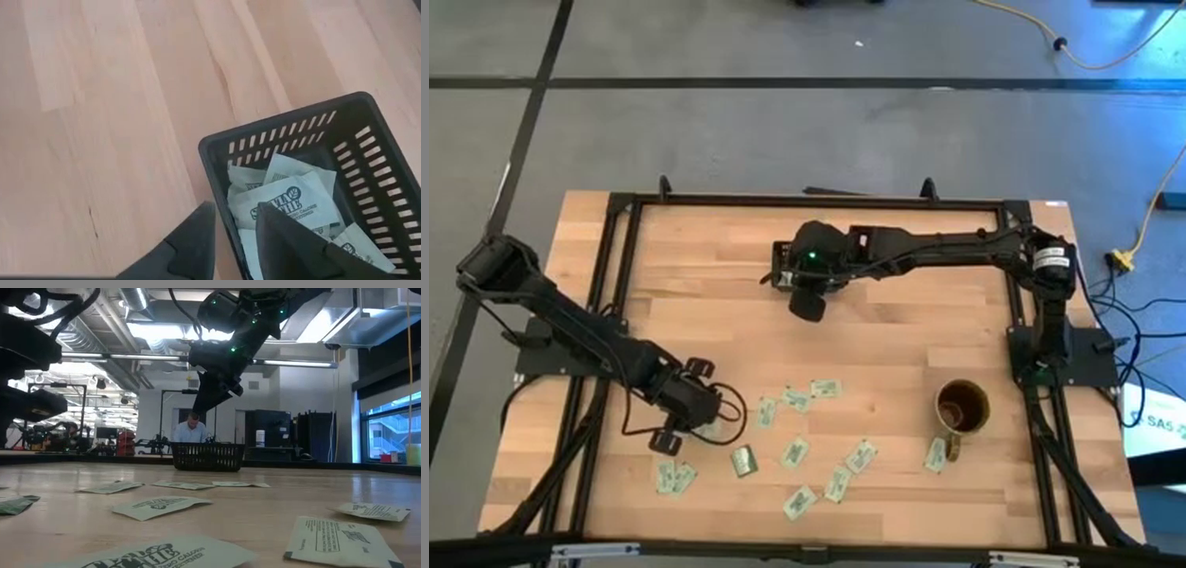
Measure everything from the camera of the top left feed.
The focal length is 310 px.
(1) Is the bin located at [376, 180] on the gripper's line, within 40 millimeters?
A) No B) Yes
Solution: A)
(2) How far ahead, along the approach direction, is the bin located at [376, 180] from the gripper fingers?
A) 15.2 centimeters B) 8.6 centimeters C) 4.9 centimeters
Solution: B)
